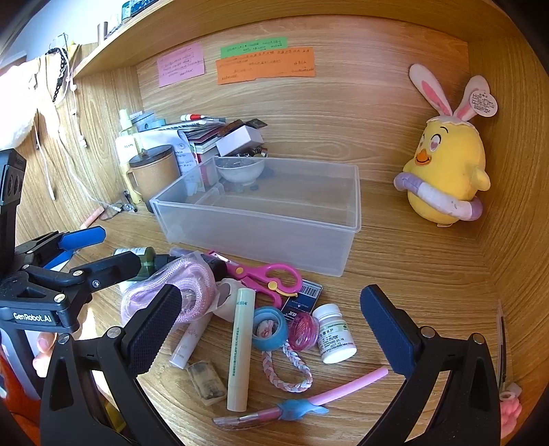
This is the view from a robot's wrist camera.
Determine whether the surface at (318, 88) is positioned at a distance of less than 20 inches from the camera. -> yes
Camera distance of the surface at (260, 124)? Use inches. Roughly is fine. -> 16 inches
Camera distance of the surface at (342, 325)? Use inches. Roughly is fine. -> 6 inches
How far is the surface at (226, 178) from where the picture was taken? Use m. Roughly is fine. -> 0.39 meters
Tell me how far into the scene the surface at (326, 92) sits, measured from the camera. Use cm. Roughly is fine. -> 33 centimeters
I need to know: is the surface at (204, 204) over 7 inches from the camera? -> yes
